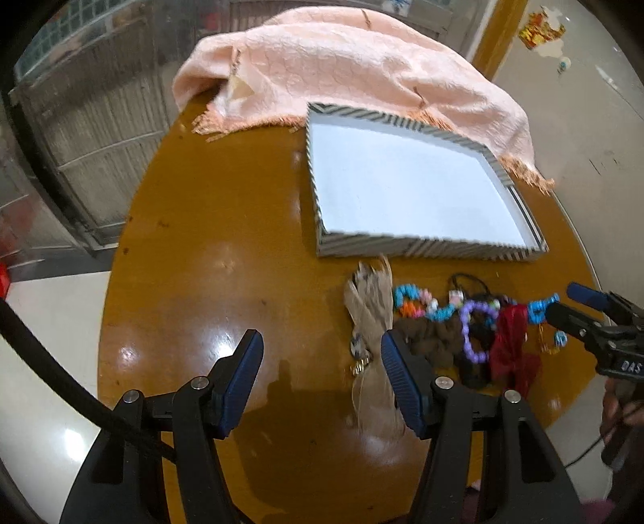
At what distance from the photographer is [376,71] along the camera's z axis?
1.017ft

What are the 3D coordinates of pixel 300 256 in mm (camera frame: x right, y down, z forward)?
(-19, -12, 215)

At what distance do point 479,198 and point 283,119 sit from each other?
30.8 cm

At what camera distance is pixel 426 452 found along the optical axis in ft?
0.492

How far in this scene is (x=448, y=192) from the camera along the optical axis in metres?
0.291

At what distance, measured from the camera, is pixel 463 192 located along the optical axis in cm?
30.0

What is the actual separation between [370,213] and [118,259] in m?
0.264

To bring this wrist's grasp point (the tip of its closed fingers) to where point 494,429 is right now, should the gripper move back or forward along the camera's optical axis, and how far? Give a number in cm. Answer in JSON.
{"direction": "back", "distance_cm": 7.7}

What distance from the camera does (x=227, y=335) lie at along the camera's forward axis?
0.175 m

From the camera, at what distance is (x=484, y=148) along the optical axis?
1.119 ft

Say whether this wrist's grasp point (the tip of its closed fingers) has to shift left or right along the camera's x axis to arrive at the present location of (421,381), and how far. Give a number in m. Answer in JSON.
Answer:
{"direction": "right", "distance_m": 0.035}

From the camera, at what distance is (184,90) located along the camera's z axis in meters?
0.320

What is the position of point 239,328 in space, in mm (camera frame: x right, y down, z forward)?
(-64, 44, 179)

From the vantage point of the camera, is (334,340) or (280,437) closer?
(280,437)

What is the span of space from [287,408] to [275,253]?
12.8 centimetres

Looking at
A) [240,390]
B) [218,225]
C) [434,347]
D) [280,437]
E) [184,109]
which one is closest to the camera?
[240,390]

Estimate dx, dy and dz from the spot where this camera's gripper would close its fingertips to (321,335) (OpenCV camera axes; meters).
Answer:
(0.000, 0.015, 0.055)

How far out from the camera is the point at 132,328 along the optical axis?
0.160 metres

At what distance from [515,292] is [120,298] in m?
0.430

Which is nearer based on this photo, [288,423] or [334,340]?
[288,423]

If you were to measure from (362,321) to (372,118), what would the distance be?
29.6cm

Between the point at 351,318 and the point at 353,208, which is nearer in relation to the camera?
the point at 351,318

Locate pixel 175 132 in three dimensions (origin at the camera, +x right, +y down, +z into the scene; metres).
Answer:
(-0.219, -0.206, 0.278)

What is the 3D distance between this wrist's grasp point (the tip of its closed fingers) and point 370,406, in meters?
0.065

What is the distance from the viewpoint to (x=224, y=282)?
0.193 m

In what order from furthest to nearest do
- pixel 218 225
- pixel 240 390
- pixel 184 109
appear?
1. pixel 184 109
2. pixel 218 225
3. pixel 240 390

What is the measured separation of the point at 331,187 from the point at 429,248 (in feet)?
0.393
